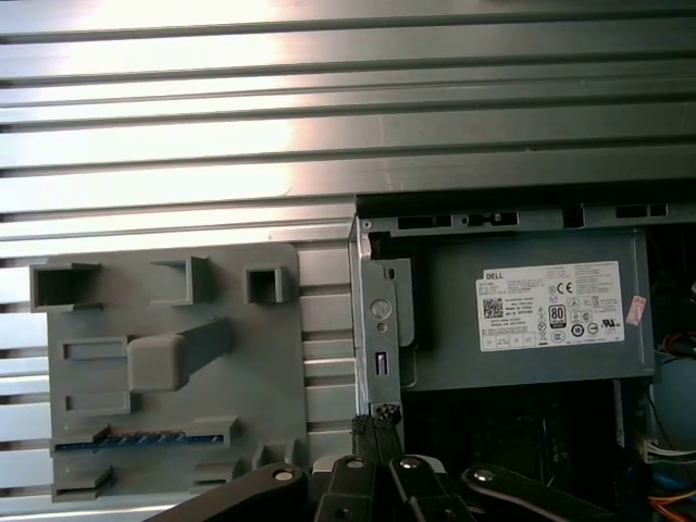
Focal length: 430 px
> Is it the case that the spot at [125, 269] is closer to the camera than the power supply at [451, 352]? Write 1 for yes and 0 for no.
0
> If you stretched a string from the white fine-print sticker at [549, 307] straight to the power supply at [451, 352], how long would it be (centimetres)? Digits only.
5.7
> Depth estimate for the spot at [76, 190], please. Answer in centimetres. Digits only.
38.0
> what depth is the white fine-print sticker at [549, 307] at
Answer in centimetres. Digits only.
22.5
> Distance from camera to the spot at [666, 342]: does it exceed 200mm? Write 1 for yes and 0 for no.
1
